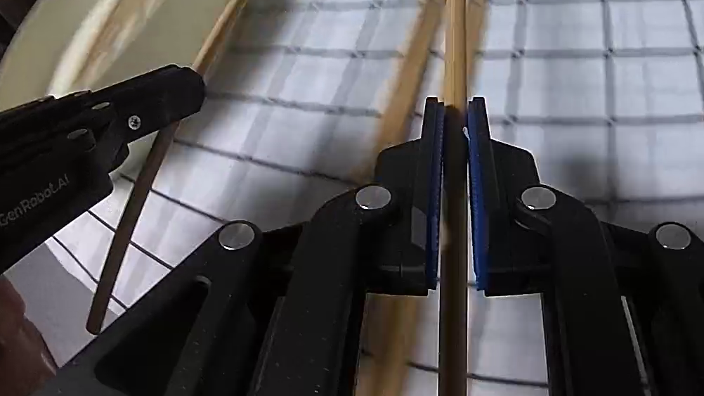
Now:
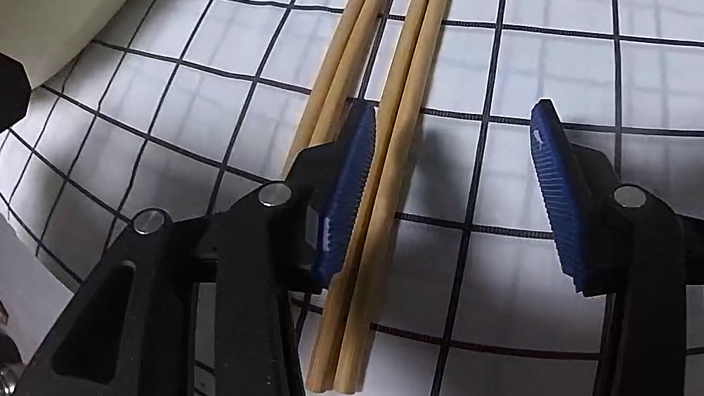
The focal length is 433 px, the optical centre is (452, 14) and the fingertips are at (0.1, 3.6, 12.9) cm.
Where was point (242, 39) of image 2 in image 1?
[296, 139]
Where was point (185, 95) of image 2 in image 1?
[250, 185]
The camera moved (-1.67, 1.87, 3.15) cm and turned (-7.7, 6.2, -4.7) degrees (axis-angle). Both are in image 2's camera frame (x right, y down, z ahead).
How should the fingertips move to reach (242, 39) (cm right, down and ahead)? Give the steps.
Same point in image 1: (296, 139)
Lens distortion: too large to triangulate
Depth ≈ 17.9 cm
Right of the camera ≈ -9.5 cm
Down from the camera ≈ 1.1 cm
From the fingertips = (right, down, depth) - fingertips = (-9.5, 1.1, 17.9) - (0.1, 3.6, 12.9) = (-9.6, -2.5, 5.0) cm
Between the fingers? no
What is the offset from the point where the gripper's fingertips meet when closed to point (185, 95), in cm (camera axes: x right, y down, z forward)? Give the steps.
Same point in image 1: (250, 185)
Lens distortion: too large to triangulate
Depth ≈ 16.3 cm
Right of the camera ≈ -11.8 cm
Down from the camera ≈ 3.6 cm
From the fingertips = (right, down, depth) - fingertips = (-11.8, 3.6, 16.3) - (0.1, 3.6, 12.9) = (-11.9, 0.0, 3.4) cm
Between the fingers? no
